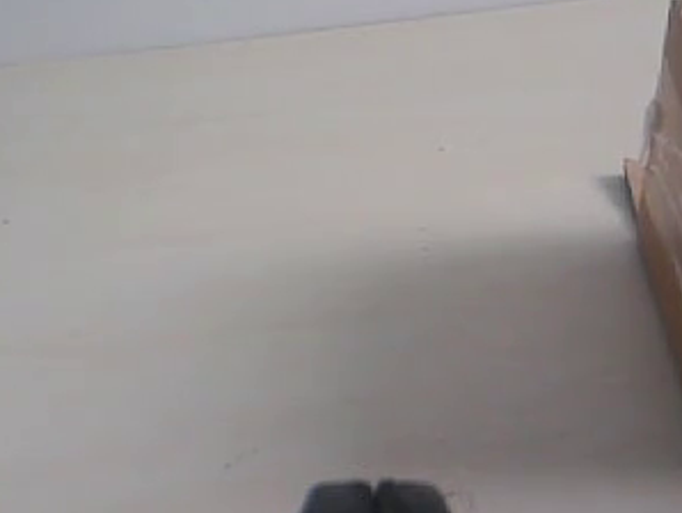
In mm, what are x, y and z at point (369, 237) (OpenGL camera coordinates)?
(13, 9, -493)

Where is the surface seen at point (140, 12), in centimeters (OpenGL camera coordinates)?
(-11.8, 14.4, -67.1)

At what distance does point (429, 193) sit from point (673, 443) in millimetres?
187

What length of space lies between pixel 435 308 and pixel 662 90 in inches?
4.71

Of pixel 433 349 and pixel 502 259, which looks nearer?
pixel 433 349

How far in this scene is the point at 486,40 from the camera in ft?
2.14

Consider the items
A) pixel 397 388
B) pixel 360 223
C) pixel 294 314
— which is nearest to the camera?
pixel 397 388

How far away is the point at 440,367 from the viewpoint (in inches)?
16.39

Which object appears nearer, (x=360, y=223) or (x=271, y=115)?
(x=360, y=223)

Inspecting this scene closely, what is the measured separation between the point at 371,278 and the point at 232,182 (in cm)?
11.2

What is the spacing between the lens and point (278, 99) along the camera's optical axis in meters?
0.61

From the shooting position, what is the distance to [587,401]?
1.289ft

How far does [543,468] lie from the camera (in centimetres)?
36.9

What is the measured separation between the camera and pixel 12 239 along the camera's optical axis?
0.52m

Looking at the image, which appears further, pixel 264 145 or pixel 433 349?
pixel 264 145

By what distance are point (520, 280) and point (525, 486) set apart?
0.377ft

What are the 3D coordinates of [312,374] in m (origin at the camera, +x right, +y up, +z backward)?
(-0.011, -0.044, -0.420)

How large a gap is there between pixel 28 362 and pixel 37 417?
3.5 centimetres

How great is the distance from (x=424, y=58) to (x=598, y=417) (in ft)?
1.01

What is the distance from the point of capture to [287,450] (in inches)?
15.29

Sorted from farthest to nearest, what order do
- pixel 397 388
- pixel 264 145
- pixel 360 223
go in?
pixel 264 145 → pixel 360 223 → pixel 397 388

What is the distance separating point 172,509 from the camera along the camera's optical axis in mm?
372

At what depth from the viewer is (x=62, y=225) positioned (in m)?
0.53
